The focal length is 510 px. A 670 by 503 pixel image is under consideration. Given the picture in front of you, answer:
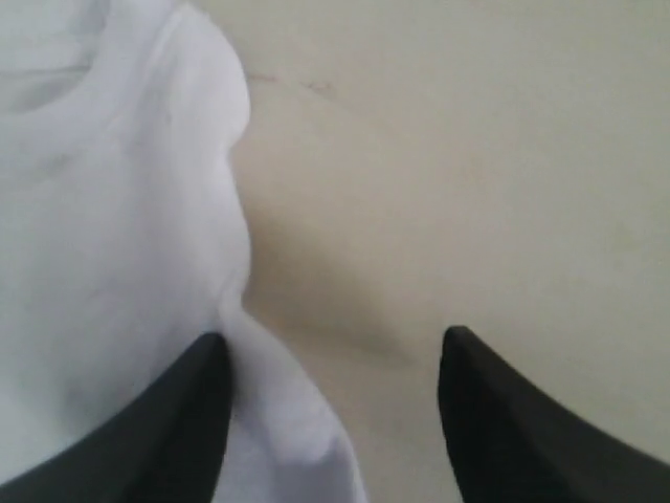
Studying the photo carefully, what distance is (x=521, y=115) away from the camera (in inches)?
5.07

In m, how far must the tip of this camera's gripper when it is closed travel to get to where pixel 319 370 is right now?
0.014

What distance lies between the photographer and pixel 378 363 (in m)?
0.132

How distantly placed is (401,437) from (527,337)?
40 millimetres

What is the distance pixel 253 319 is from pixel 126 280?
0.112 ft

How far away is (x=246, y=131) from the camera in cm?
13.7

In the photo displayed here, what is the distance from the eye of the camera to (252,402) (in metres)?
0.125

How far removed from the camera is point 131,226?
133 millimetres

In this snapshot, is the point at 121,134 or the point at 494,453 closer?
the point at 494,453

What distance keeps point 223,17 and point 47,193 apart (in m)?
0.065

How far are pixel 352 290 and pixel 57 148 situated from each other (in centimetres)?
8.5

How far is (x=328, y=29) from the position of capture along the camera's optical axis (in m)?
0.135

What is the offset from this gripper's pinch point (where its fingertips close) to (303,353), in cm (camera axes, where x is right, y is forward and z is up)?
(-0.9, 1.4, 0.2)

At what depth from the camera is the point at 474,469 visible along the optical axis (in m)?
0.096

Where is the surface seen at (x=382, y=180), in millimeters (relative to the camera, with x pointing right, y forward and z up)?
(13, 132, 13)

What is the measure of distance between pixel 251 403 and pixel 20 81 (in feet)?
0.341

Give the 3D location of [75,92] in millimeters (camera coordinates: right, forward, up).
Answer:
(-67, 135, 36)

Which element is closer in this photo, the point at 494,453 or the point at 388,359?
the point at 494,453

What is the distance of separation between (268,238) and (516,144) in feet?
0.220

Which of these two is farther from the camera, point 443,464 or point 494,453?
point 443,464

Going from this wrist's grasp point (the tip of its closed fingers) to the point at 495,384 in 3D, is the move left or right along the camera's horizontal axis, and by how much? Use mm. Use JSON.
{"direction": "right", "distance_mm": 27}

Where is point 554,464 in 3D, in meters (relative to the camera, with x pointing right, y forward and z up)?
(0.028, 0.067, -0.030)

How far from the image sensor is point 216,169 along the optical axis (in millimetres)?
134

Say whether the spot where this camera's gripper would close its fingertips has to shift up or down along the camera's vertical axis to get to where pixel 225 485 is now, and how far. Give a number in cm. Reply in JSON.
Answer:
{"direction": "down", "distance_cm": 3.0}

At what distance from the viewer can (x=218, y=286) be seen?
130 mm
